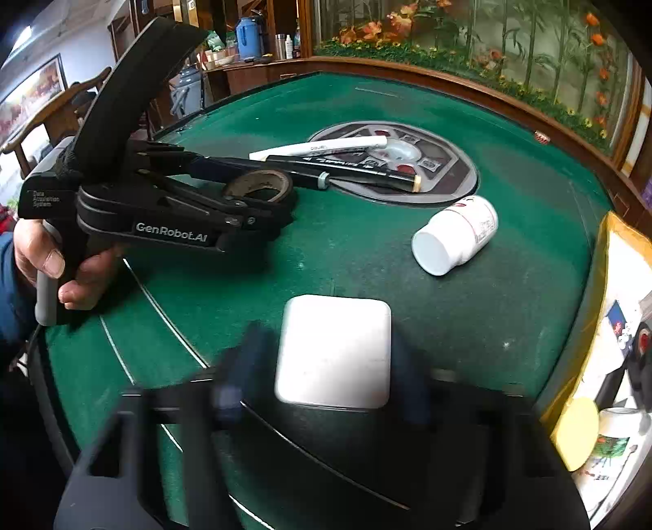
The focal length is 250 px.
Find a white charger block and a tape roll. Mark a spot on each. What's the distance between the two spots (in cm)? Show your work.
White charger block: at (334, 350), depth ≈ 10.5 cm
Tape roll: at (261, 188), depth ≈ 20.2 cm
Difference across the image ≈ 11.8 cm
Depth difference = 20.2 - 10.5 = 9.7 cm
Total distance = sqrt(difference across the image^2 + depth difference^2) = sqrt(11.8^2 + 9.7^2) = 15.3 cm
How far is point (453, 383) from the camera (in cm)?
7.3
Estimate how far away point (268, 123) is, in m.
0.314
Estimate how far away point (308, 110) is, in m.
0.344
